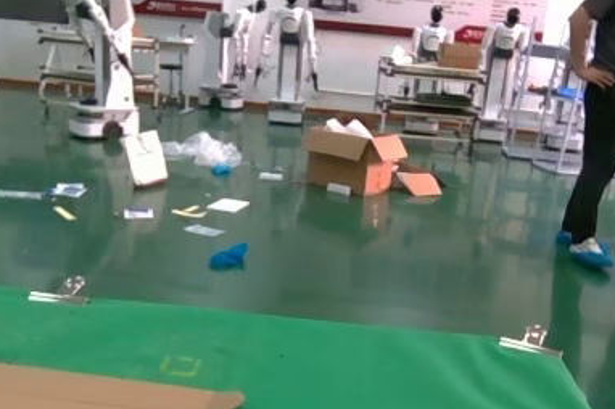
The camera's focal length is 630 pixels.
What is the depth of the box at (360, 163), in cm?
448.6
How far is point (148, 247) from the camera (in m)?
3.131
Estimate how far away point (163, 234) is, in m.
3.305
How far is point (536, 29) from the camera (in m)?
5.928
